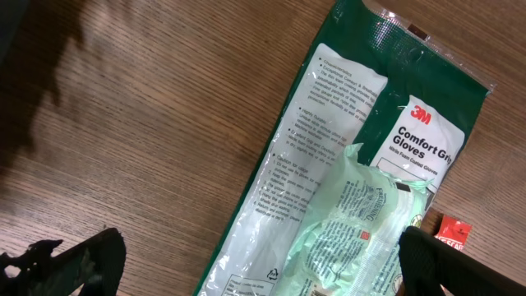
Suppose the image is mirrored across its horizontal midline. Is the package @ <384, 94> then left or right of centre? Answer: Right.
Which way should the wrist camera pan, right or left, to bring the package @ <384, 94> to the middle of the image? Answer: Right.
